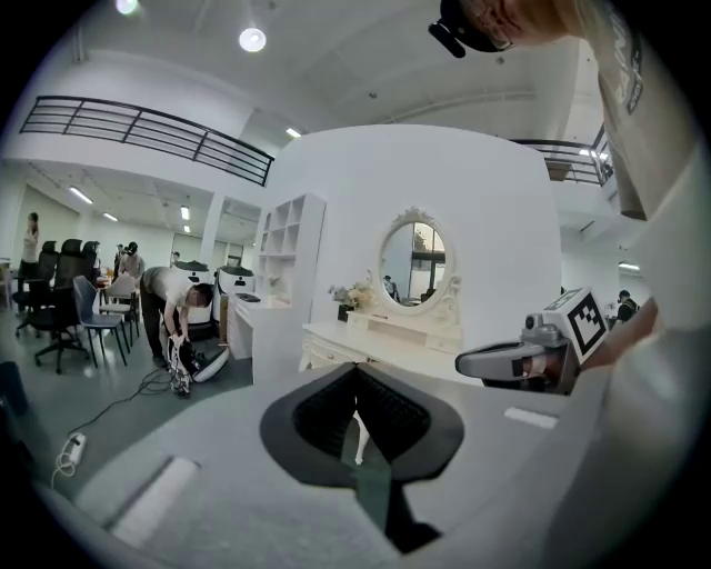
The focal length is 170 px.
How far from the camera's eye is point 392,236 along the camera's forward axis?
4.104ft

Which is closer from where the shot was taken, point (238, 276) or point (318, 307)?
point (318, 307)

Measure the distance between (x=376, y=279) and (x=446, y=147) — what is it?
1.19 meters

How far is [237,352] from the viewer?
5.931 ft

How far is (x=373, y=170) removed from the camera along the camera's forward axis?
54.77 inches

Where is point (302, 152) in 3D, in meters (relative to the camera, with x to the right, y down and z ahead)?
(-0.876, -2.090, 2.279)

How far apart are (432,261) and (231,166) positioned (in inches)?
152.00

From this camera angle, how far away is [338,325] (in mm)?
1196

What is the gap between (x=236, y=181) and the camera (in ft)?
8.31

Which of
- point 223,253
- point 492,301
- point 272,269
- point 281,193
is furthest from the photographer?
point 223,253

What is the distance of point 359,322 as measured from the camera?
1179 mm

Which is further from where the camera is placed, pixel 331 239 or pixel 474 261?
pixel 331 239

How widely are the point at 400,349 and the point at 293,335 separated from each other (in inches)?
47.33

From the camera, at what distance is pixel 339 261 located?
1542 mm

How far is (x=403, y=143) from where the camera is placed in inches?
48.33

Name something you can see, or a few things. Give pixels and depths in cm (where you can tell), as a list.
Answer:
- person (178, 302)
- table (367, 345): 88.5 cm

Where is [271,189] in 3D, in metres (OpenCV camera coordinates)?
(-1.606, -1.733, 2.756)

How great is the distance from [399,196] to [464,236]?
59.4 cm
